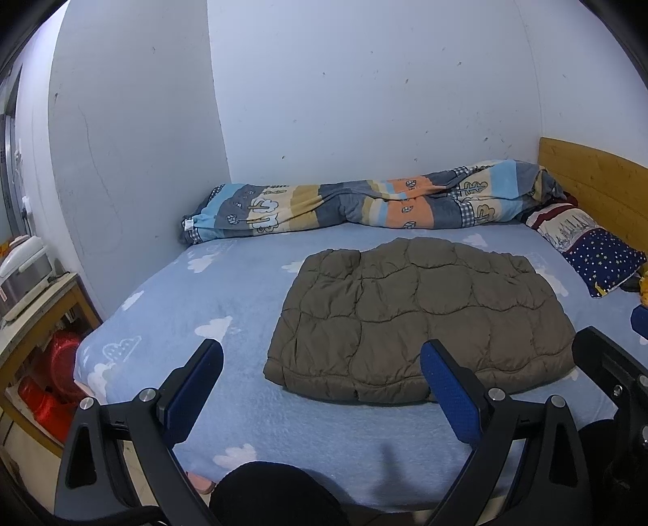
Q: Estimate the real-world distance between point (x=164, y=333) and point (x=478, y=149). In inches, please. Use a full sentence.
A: The vector from point (x=164, y=333) to point (x=478, y=149) has a length of 58.8 inches.
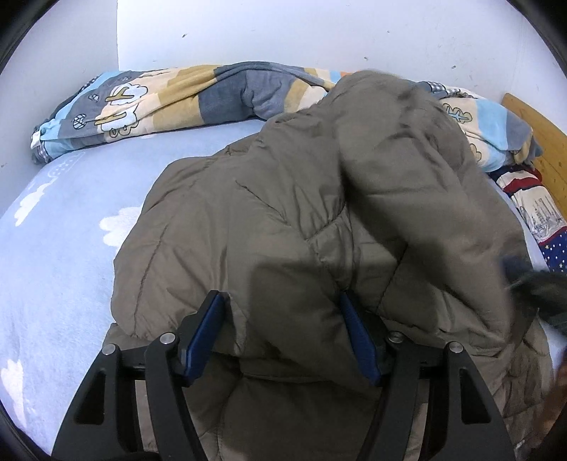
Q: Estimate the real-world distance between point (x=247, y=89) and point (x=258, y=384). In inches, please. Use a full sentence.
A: The vector from point (x=247, y=89) to point (x=258, y=384) has a length of 18.1 inches.
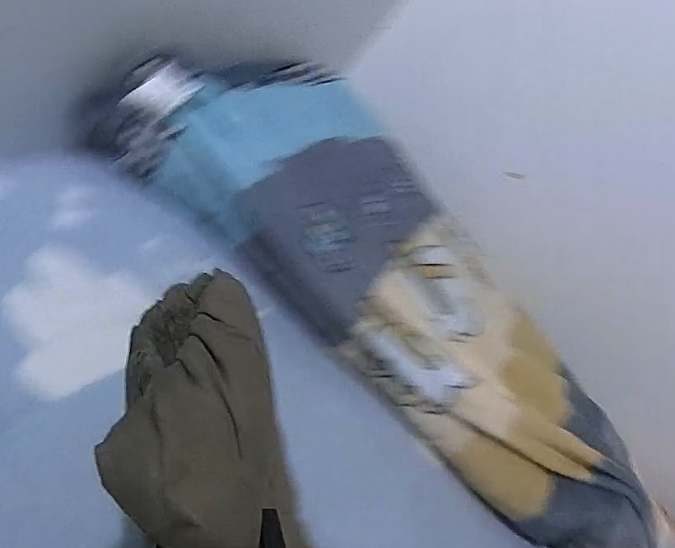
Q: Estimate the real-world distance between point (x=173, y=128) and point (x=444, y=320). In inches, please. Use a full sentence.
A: The vector from point (x=173, y=128) to point (x=444, y=320) has a length of 12.7 inches.
